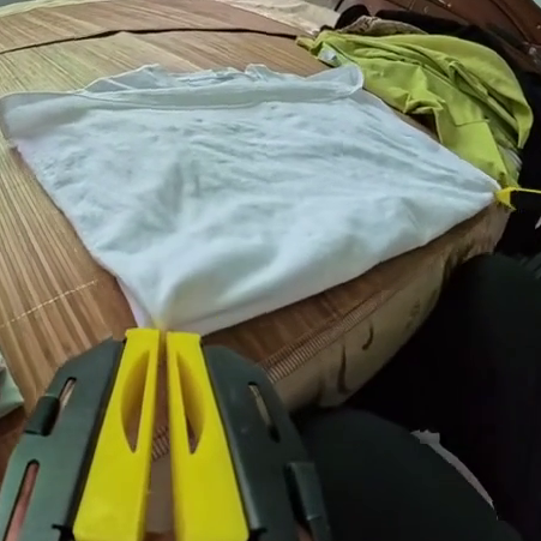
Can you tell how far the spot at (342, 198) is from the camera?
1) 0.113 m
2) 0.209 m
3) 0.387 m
3
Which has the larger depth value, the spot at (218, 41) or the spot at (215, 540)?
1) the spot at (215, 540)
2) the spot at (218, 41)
2
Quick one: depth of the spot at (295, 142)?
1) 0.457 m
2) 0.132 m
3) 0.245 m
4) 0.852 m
1
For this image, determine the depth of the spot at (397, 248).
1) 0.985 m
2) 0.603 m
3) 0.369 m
3
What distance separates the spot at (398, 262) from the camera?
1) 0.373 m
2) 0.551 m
1
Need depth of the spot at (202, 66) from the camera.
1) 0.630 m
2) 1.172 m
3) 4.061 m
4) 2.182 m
1
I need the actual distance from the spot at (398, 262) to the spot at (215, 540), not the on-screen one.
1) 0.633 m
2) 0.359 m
2
